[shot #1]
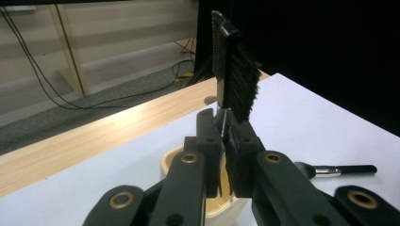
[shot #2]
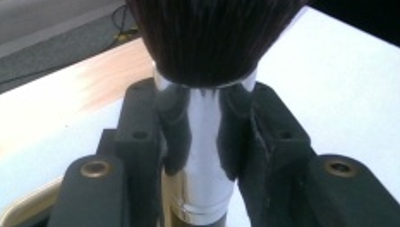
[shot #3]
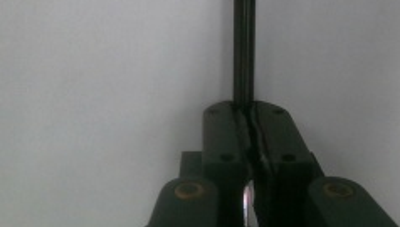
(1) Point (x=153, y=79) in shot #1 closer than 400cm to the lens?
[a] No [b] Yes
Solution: [b] Yes
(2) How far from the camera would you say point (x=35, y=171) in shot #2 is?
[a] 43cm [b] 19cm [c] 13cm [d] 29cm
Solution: [d] 29cm
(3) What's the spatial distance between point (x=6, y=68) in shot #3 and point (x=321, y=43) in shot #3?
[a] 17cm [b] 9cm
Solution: [b] 9cm
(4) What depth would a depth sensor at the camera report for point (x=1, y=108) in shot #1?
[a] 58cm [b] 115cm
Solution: [b] 115cm
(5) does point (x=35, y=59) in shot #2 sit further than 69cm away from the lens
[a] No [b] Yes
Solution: [b] Yes
